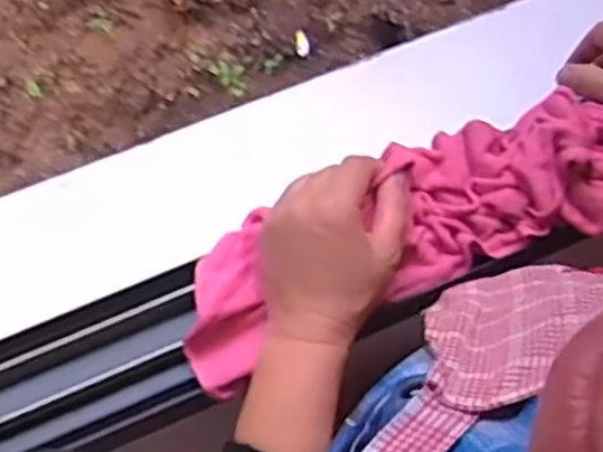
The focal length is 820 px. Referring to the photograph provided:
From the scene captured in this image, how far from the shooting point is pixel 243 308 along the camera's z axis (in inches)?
20.82

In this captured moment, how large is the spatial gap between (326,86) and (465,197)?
17.4cm

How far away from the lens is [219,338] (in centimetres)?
53.4

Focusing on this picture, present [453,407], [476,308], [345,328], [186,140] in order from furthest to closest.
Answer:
1. [186,140]
2. [345,328]
3. [476,308]
4. [453,407]

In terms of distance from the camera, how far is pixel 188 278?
557 millimetres

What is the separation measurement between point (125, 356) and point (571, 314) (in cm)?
29.5

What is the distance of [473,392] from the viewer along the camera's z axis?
33.2 cm

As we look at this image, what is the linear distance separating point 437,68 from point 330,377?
1.068ft

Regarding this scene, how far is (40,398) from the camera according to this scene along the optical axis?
1.740 feet

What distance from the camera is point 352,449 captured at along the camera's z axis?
33.6 centimetres

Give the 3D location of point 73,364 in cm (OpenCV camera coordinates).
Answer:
(-14.8, 9.0, 53.8)

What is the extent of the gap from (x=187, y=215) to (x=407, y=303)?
0.227 m

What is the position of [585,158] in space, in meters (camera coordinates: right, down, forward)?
(0.185, -0.044, 0.526)

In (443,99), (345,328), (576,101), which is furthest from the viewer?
(443,99)

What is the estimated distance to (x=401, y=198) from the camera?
1.755 ft

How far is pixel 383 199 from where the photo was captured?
1.745ft

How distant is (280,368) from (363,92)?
11.59 inches

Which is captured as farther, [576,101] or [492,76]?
[492,76]

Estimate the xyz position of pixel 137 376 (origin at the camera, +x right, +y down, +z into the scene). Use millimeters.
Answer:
(-106, 97, 535)

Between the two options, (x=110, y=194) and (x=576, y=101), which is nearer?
(x=576, y=101)

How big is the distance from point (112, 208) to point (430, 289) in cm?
27.1

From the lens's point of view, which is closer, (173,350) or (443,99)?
(173,350)

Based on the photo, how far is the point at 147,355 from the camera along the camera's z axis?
0.538m
